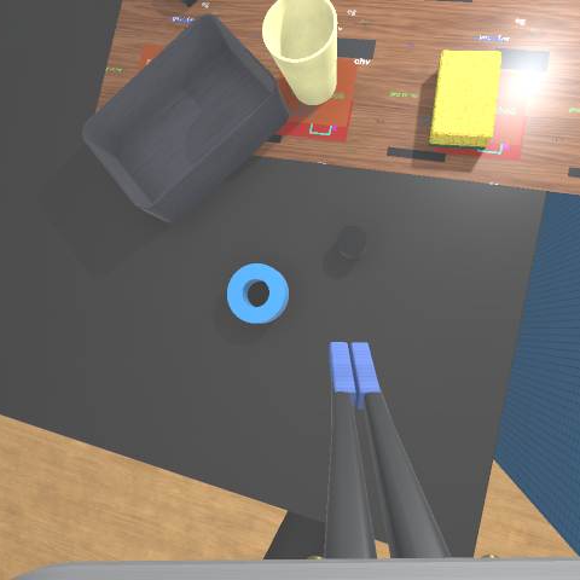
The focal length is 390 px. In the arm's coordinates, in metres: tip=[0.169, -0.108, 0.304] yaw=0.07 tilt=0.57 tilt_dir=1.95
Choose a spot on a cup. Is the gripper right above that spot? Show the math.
Cup: at (302, 39)
Spot straight below the gripper: (367, 337)
Gap right in the image ≈ -0.069 m
Gap up in the image ≈ 0.330 m
Image right, in the arm's axes = (cos(yaw), sin(yaw)) = (cos(0.07), sin(0.07)) = (0.998, 0.070)
Image up, in the arm's axes = (-sin(yaw), cos(yaw)) = (-0.070, 0.998)
Move = gap right × image right + gap up × image up = -0.069 × (0.998, 0.070) + 0.330 × (-0.070, 0.998) = (-0.092, 0.325) m
Target = tip + move = (0.169, -0.108) + (-0.092, 0.325) = (0.077, 0.217) m
Distance to move = √((-0.092)² + 0.325²) = 0.338 m
Lined up (within 0.02 m)? 0.338 ≥ 0.02, so no
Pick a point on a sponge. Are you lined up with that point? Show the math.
Sponge: at (465, 99)
Spot straight below the gripper: (367, 337)
Gap right in the image ≈ 0.105 m
Gap up in the image ≈ 0.250 m
Image right, in the arm's axes = (cos(yaw), sin(yaw)) = (cos(0.07), sin(0.07)) = (0.998, 0.070)
Image up, in the arm's axes = (-sin(yaw), cos(yaw)) = (-0.070, 0.998)
Move = gap right × image right + gap up × image up = 0.105 × (0.998, 0.070) + 0.250 × (-0.070, 0.998) = (0.087, 0.257) m
Target = tip + move = (0.169, -0.108) + (0.087, 0.257) = (0.256, 0.149) m
Distance to move = √(0.087² + 0.257²) = 0.271 m
Lined up (within 0.02 m)? 0.271 ≥ 0.02, so no
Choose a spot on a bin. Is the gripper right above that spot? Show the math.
Bin: at (186, 120)
Spot straight below the gripper: (367, 337)
Gap right in the image ≈ -0.225 m
Gap up in the image ≈ 0.268 m
Image right, in the arm's axes = (cos(yaw), sin(yaw)) = (cos(0.07), sin(0.07)) = (0.998, 0.070)
Image up, in the arm's axes = (-sin(yaw), cos(yaw)) = (-0.070, 0.998)
Move = gap right × image right + gap up × image up = -0.225 × (0.998, 0.070) + 0.268 × (-0.070, 0.998) = (-0.243, 0.252) m
Target = tip + move = (0.169, -0.108) + (-0.243, 0.252) = (-0.074, 0.144) m
Distance to move = √((-0.243)² + 0.252²) = 0.350 m
Lined up (within 0.02 m)? 0.350 ≥ 0.02, so no
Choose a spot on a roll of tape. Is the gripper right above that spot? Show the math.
Roll of tape: at (243, 285)
Spot straight below the gripper: (367, 337)
Gap right in the image ≈ -0.138 m
Gap up in the image ≈ 0.057 m
Image right, in the arm's axes = (cos(yaw), sin(yaw)) = (cos(0.07), sin(0.07)) = (0.998, 0.070)
Image up, in the arm's axes = (-sin(yaw), cos(yaw)) = (-0.070, 0.998)
Move = gap right × image right + gap up × image up = -0.138 × (0.998, 0.070) + 0.057 × (-0.070, 0.998) = (-0.142, 0.047) m
Target = tip + move = (0.169, -0.108) + (-0.142, 0.047) = (0.027, -0.061) m
Distance to move = √((-0.142)² + 0.047²) = 0.150 m
Lined up (within 0.02 m)? 0.150 ≥ 0.02, so no
